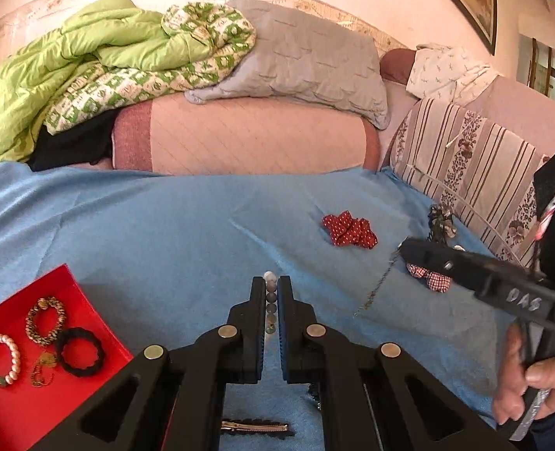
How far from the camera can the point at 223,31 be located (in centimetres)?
41.0

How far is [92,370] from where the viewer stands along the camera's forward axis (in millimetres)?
137

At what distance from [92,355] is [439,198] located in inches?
33.47

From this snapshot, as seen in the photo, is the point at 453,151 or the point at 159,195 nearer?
the point at 159,195

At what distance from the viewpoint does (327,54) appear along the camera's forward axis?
0.58 meters

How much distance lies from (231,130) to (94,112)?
0.34 m

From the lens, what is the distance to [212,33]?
416 millimetres

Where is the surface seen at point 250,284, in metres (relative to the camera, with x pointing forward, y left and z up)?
(0.291, 0.034, -0.073)

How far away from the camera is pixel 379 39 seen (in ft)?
2.49

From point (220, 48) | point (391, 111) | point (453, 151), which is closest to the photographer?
point (220, 48)

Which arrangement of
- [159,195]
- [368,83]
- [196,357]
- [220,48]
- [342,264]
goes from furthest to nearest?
[368,83]
[220,48]
[159,195]
[342,264]
[196,357]

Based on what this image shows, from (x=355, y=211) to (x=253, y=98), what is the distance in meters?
0.37

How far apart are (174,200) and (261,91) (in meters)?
0.34

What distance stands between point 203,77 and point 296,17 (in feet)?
1.24

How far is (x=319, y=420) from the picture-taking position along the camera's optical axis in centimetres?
15.9

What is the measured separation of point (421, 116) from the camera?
62.2 centimetres

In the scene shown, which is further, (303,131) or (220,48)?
(303,131)

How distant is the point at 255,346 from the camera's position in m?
0.07

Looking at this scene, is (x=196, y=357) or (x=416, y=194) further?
(x=416, y=194)

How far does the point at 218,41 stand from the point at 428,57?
0.73 m

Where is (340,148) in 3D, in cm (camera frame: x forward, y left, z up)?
(67.3, -18.8, 22.8)

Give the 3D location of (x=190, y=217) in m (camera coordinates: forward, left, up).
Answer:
(0.374, 0.141, 0.012)

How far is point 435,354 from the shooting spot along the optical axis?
0.754 ft
